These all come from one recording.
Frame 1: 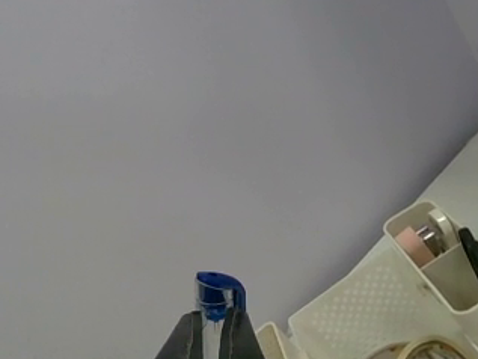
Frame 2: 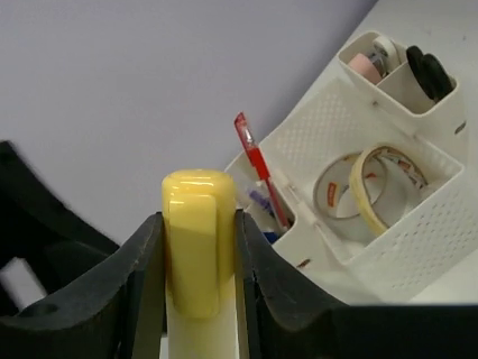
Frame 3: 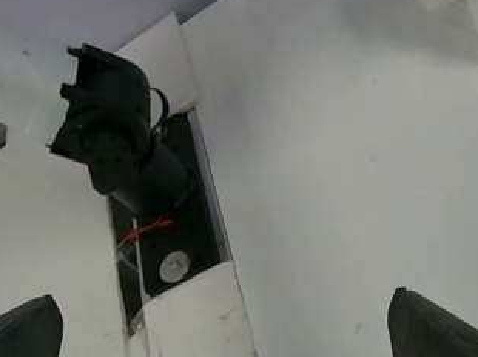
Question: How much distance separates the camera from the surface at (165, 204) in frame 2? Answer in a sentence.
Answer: That's 138 millimeters.

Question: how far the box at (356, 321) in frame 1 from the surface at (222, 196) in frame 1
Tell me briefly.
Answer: 206 millimeters or so.

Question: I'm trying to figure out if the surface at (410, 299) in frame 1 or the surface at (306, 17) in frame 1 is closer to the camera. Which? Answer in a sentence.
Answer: The surface at (410, 299) in frame 1 is closer.

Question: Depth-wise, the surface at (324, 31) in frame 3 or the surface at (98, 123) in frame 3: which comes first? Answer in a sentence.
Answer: The surface at (98, 123) in frame 3 is the nearer one.

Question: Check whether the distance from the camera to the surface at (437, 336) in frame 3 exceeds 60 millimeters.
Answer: Yes

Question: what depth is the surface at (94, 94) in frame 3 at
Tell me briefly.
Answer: 444 millimeters or so.

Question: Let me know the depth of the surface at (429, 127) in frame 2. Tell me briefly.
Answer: 353 millimeters from the camera.

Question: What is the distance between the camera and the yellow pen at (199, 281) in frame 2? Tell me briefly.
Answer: Depth: 142 millimeters.

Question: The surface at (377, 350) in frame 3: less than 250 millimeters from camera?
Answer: No

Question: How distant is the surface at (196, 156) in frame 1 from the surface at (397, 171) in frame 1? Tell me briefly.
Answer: approx 269 millimeters

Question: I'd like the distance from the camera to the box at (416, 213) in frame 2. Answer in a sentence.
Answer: It's roughly 345 millimeters from the lens.

